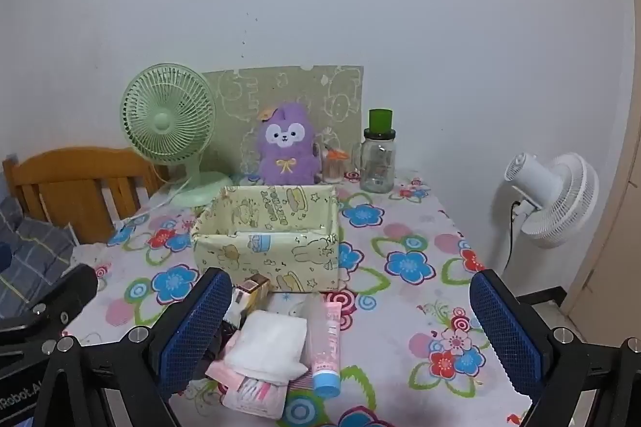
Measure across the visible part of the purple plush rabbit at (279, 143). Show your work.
Real size ≈ 13.2 cm
Edge pixels: (257, 144), (312, 143)
Size in pixels = √((312 - 257)² + (144 - 143)²) = 55 px
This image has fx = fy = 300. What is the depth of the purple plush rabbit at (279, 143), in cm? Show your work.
Depth = focal length · real size / size in pixels = 300 · 13.2 / 55 = 72.0 cm
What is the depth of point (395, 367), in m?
0.29
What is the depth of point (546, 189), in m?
0.68
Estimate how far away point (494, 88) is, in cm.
75.5
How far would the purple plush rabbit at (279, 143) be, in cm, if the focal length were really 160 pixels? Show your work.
Depth = focal length · real size / size in pixels = 160 · 13.2 / 55 = 38.4 cm
